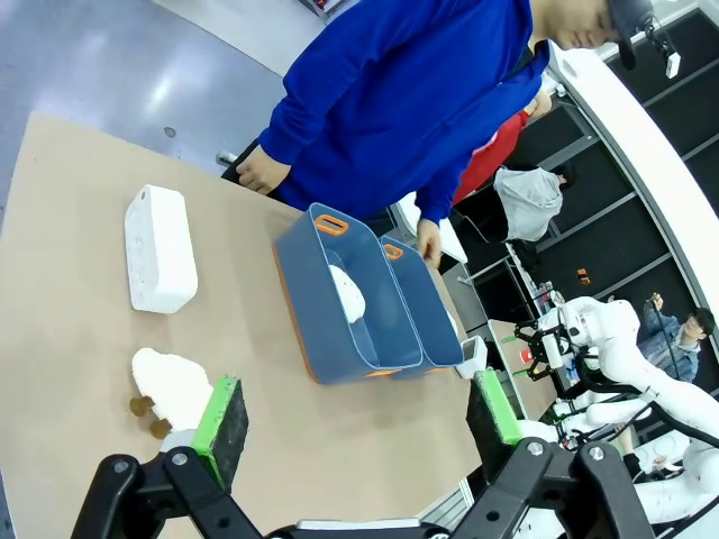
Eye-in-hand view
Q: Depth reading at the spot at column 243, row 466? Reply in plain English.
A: The camera is separated from the spot at column 243, row 466 by 0.41 meters.
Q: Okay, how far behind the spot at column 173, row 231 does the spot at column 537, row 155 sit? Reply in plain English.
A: The depth gap between the spot at column 173, row 231 and the farther spot at column 537, row 155 is 4.10 meters.
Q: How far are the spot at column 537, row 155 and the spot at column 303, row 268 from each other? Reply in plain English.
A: The distance from the spot at column 537, row 155 to the spot at column 303, row 268 is 4.75 meters.
